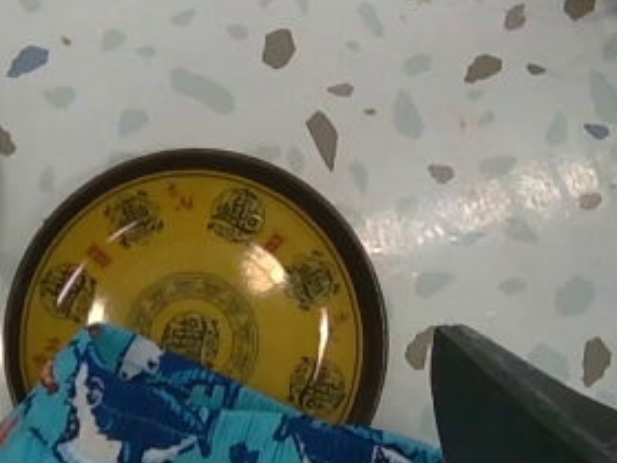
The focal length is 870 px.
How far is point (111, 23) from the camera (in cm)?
38.3
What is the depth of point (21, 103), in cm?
37.5
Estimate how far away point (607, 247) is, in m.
0.370
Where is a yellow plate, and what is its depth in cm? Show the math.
Pixel: (208, 253)
Opposite edges: (20, 267), (380, 293)
Apparent size = √((380 - 20)² + (293 - 267)²) = 361 px
True size ≈ 14.4 cm
Depth = focal length × true size / apparent size = 870 × 14.4 / 361 = 34.7 cm
